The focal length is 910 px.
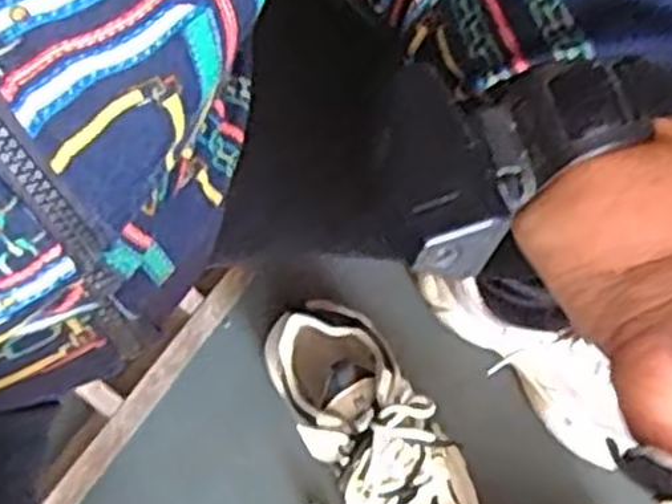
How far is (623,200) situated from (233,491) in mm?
554

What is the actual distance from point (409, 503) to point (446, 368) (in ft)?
0.503

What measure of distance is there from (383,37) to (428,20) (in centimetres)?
5.6

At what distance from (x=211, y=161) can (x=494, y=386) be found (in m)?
0.484

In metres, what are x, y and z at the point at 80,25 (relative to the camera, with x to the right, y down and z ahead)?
(-0.059, -0.053, 0.215)

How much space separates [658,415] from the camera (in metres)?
0.269

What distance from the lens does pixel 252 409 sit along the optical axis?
78.7 centimetres

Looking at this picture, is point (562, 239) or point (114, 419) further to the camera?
point (114, 419)

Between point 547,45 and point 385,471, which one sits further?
point 385,471

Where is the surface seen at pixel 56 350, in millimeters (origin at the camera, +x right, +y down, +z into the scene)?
(-109, 39, 359)

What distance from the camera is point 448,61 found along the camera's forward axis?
12.57 inches

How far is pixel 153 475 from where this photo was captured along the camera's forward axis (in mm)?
742

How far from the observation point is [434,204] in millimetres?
282

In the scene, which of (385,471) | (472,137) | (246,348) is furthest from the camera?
(246,348)

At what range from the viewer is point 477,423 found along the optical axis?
79.9 centimetres

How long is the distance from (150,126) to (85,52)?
0.030 metres

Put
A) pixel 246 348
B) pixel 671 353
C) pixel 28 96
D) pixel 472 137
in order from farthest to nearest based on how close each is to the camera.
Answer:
pixel 246 348 → pixel 472 137 → pixel 671 353 → pixel 28 96

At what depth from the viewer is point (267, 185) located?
16.70 inches

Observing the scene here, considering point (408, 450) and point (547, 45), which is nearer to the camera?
point (547, 45)

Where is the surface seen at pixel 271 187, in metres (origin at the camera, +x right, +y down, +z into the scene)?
(-0.030, -0.030, 0.424)

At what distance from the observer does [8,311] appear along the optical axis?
0.821 ft

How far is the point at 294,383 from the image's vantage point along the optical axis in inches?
28.54

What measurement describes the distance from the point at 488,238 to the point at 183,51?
10.9 cm
